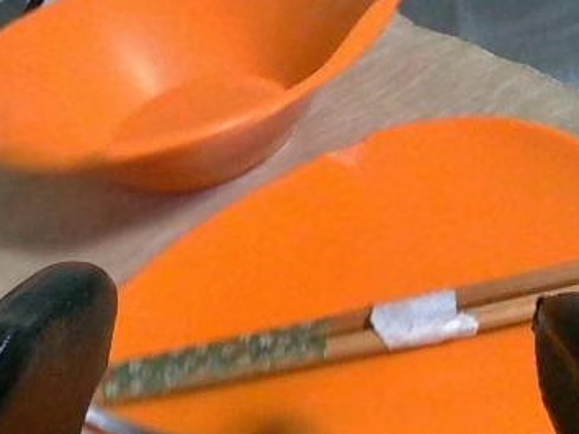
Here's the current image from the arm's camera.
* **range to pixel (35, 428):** 2.8 inches
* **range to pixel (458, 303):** 7.4 inches
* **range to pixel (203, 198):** 10.3 inches
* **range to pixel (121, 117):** 12.7 inches
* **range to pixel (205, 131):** 8.0 inches
